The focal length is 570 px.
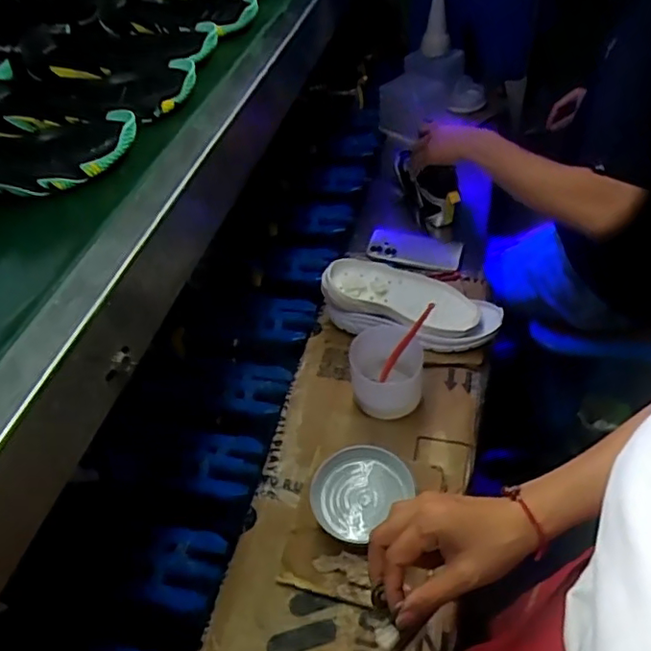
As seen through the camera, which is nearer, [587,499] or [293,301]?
[587,499]

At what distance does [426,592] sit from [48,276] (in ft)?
1.248

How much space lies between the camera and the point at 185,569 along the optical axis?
0.685m

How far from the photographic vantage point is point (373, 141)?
1.297 m

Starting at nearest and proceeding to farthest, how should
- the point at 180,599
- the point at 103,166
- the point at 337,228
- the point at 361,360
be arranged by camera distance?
the point at 103,166 < the point at 180,599 < the point at 361,360 < the point at 337,228

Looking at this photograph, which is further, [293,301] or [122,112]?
[293,301]

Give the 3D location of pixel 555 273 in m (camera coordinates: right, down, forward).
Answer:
(0.439, -0.100, 1.081)

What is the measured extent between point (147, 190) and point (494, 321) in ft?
1.680

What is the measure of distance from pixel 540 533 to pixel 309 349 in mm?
509

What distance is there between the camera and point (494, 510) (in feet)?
1.337

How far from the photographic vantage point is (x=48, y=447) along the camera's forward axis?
364 mm

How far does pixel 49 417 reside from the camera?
1.201 feet

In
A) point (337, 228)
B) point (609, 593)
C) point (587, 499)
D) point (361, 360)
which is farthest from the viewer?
point (337, 228)

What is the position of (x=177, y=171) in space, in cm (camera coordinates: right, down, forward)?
(-13.3, -13.9, 51.0)

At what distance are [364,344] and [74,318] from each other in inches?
17.39

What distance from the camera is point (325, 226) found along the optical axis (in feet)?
3.718

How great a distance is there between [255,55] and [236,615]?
2.134 feet

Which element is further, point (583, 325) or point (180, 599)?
point (583, 325)

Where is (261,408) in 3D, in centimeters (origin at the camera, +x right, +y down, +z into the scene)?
(-9.6, 12.5, 85.2)

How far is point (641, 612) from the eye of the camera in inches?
8.63

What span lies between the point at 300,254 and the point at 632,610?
0.912 m

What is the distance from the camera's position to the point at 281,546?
25.62 inches

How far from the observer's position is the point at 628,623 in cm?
22.3
